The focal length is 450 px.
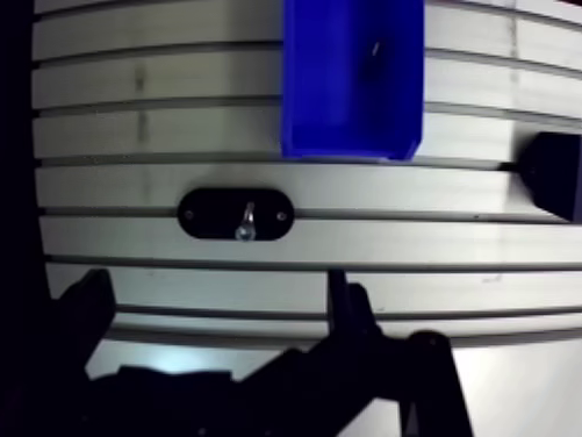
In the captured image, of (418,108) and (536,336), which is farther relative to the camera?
(536,336)

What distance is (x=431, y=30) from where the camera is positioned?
360 millimetres

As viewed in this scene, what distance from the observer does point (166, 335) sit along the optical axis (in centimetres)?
42.5

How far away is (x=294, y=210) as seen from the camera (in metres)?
0.405

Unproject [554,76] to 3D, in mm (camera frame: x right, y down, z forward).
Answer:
(255, -140, 362)

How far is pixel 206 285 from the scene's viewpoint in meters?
0.416

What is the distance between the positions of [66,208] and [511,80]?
450mm

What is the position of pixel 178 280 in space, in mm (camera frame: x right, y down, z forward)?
(-108, 59, 416)

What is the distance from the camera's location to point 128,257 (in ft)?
1.353

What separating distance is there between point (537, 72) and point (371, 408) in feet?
1.240

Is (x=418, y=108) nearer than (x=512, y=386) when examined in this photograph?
Yes

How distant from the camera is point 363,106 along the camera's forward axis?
0.375 metres

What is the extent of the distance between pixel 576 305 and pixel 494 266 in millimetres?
122

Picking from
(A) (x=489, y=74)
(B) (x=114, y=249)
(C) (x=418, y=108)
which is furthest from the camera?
(B) (x=114, y=249)

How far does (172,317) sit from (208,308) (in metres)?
0.040

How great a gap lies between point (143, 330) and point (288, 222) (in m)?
0.190

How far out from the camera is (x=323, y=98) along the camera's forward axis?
37.5 cm

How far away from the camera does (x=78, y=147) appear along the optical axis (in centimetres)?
39.0

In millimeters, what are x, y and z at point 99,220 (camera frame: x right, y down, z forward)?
(-187, 1, 406)

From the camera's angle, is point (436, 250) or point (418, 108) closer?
point (418, 108)

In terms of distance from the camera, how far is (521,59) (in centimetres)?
36.1

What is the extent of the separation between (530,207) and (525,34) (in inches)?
6.67

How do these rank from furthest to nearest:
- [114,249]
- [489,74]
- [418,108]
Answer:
[114,249] → [489,74] → [418,108]
